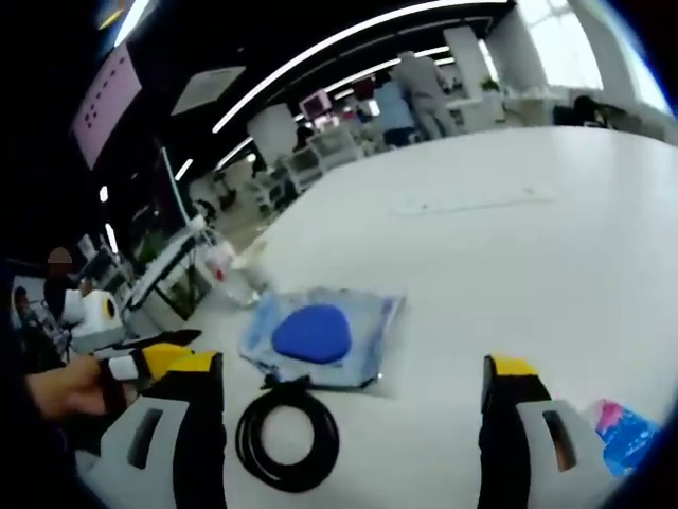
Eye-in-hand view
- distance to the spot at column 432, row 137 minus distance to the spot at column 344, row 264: 70.7 inches.
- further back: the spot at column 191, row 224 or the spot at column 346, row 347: The spot at column 191, row 224.
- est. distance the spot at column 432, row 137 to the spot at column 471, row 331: 101.1 inches.
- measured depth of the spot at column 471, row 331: 6.9 inches.
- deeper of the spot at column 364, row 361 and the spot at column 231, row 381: The spot at column 231, row 381.
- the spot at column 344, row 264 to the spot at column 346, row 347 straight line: 6.2 inches.
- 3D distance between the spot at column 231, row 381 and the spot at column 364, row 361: 7.7 inches.
